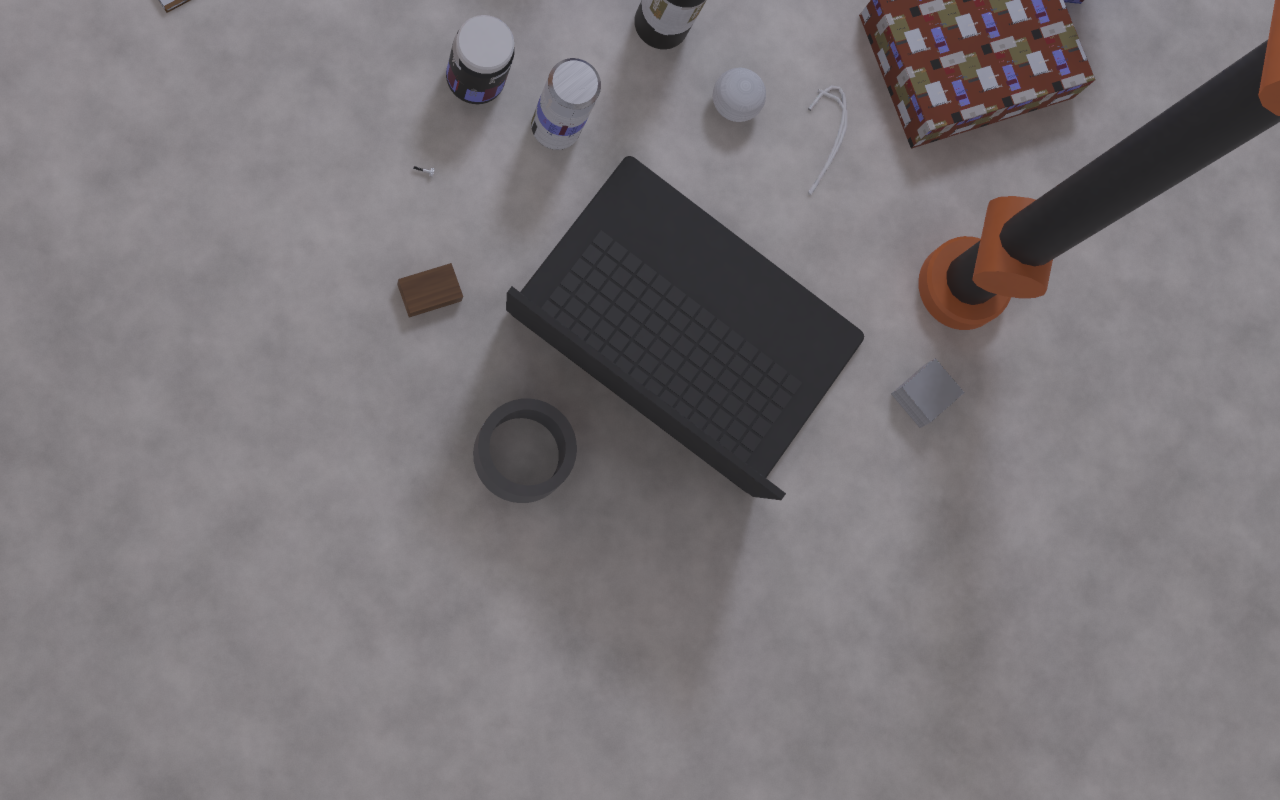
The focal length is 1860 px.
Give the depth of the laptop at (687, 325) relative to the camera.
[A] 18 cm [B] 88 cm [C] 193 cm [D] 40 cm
C
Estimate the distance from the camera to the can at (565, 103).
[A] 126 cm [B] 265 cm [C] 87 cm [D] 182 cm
D
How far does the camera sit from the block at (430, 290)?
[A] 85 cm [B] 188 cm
B
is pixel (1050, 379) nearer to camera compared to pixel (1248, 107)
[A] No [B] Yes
A
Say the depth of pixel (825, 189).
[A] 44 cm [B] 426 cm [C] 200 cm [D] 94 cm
C
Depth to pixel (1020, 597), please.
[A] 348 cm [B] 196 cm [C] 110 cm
B
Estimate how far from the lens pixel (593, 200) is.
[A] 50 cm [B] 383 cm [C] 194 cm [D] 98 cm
C
